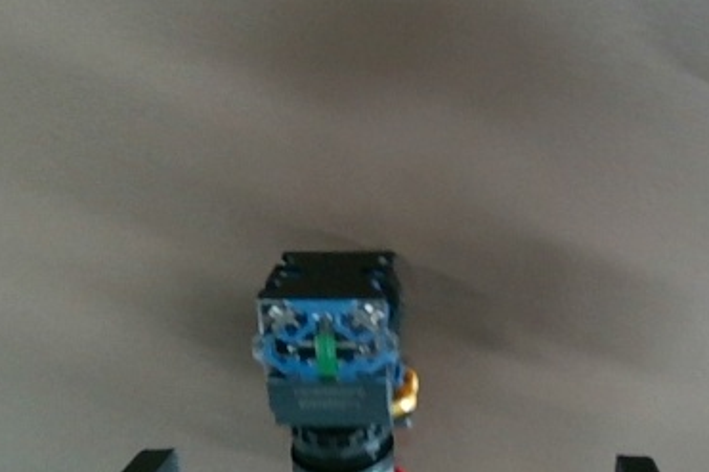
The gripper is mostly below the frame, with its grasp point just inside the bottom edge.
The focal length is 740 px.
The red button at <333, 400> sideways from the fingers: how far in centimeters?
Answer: Left: 2.0 cm.
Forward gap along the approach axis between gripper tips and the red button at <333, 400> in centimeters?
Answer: 3.3 cm.
